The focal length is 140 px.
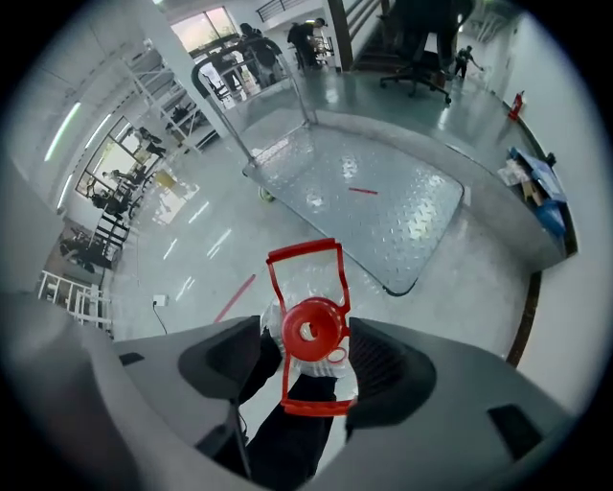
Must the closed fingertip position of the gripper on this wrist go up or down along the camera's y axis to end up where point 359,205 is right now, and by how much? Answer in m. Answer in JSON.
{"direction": "up", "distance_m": 0.213}

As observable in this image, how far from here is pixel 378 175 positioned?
0.57 m

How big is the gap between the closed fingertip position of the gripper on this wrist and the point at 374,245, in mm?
438

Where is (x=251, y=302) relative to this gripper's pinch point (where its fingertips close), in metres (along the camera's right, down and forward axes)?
(-0.280, 0.244, 0.605)

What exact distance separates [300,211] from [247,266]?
1.484 feet

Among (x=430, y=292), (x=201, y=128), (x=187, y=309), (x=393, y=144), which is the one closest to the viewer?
(x=430, y=292)

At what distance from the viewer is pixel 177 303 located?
82.8cm

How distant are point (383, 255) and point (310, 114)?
42.54 inches

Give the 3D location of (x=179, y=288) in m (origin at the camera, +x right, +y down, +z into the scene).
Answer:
(-0.958, 0.317, 0.873)

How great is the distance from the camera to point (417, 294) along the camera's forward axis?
1.671ft

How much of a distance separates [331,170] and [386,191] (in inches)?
10.76

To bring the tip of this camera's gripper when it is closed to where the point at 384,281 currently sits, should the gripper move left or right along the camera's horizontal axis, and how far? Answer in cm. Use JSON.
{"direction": "right", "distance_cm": 25.6}

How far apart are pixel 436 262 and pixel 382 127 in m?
0.75

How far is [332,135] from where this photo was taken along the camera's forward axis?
2.488 feet

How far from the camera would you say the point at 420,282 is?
520mm

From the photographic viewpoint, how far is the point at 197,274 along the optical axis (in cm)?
87.1

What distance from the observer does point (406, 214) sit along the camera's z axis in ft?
1.56

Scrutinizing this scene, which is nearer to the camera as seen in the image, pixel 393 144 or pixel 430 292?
pixel 430 292

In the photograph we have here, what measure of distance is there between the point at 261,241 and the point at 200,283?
0.53 metres

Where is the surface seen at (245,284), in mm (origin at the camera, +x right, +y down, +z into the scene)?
(-333, 211, 757)

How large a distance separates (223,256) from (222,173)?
3.209ft

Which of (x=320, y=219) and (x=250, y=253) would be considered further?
(x=250, y=253)

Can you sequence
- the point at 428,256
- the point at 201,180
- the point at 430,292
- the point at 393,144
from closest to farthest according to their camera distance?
the point at 428,256
the point at 430,292
the point at 393,144
the point at 201,180

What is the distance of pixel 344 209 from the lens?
0.55 m

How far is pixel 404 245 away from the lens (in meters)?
0.44

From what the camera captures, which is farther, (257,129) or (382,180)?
(257,129)

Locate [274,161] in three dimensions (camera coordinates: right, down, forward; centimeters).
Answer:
(-18.6, -50.3, 77.7)
